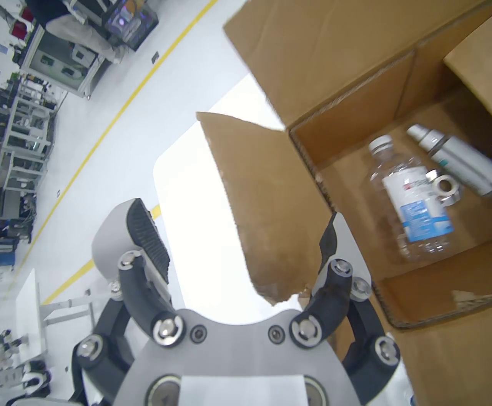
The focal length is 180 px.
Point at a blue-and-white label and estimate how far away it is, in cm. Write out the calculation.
Pixel: (424, 219)
Endpoints: (402, 169), (432, 237)
Size in pixels = √((432 − 402)² + (237 − 169)²) = 74 px
True size ≈ 9.3 cm
Distance from the camera = focal length × true size ÷ size in pixels = 180 × 9.3 ÷ 74 = 22.6 cm
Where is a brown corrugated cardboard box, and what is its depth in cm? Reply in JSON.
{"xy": [349, 72], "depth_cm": 17.8}
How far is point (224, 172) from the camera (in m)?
0.14
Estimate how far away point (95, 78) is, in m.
2.66
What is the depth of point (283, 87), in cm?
19.0
